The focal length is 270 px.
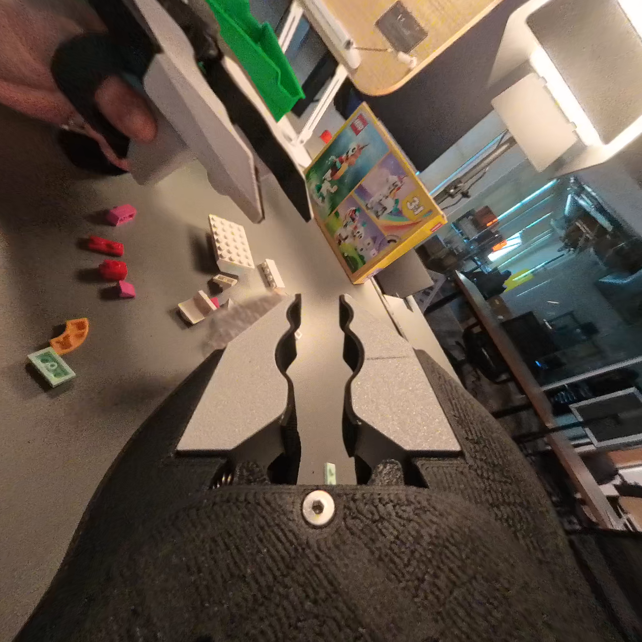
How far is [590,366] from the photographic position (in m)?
4.573

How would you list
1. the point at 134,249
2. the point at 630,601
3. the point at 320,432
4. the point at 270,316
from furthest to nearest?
the point at 630,601 → the point at 320,432 → the point at 134,249 → the point at 270,316

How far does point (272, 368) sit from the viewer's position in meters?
0.087

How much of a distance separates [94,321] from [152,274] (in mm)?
48

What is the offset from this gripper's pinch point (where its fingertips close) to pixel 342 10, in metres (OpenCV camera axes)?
(0.031, -0.432, 0.233)

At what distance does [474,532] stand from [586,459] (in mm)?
5177

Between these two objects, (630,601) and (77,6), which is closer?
(77,6)

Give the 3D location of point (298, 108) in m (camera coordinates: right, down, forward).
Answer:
(-0.121, -1.141, 1.448)

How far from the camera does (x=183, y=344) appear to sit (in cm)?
16.6

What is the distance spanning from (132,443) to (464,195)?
0.767 metres

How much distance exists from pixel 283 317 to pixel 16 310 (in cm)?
11.9

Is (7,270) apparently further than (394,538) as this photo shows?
Yes

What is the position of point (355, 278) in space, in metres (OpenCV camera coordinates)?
(0.050, -0.062, 0.386)

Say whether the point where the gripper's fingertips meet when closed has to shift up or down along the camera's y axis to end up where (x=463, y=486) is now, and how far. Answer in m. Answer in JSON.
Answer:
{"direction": "down", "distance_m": 0.048}

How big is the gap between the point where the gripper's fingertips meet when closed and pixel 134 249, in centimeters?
12.6

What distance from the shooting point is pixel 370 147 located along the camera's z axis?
356 mm

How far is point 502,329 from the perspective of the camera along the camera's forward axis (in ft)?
7.809

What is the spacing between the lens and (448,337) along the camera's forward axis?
3530 mm

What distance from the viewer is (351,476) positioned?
0.207 metres

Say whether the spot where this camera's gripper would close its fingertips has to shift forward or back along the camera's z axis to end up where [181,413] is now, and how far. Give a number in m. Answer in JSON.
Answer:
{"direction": "back", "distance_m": 0.080}

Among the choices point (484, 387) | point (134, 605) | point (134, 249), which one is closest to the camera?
point (134, 605)

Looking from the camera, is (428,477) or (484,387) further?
(484,387)

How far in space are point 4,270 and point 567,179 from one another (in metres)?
6.740

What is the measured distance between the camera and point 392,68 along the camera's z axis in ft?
1.208

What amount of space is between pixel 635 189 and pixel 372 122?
17.088 ft

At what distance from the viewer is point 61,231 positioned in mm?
148

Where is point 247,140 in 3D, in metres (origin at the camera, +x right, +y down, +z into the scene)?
(-0.045, -0.111, 0.166)
